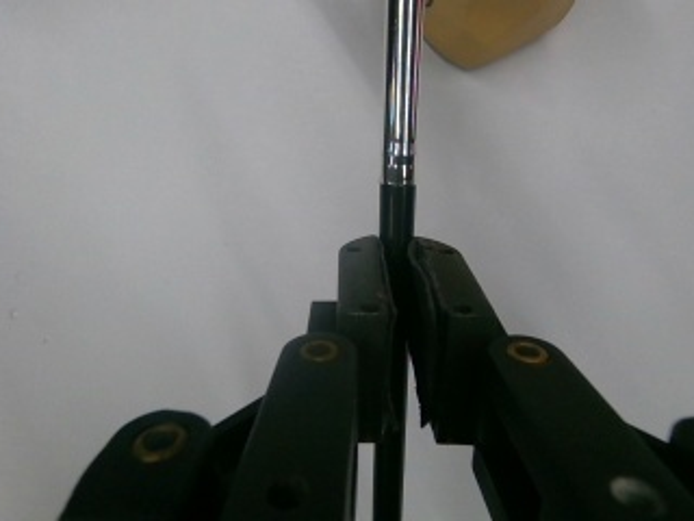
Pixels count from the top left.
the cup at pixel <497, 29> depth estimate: 179 mm
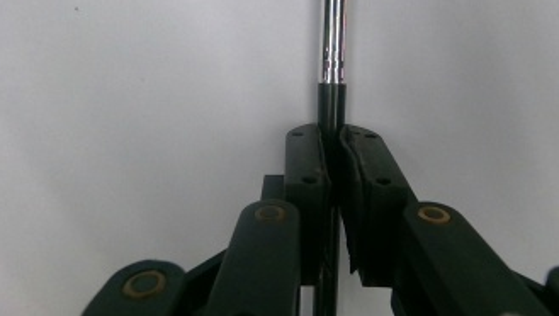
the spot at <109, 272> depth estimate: 123 mm
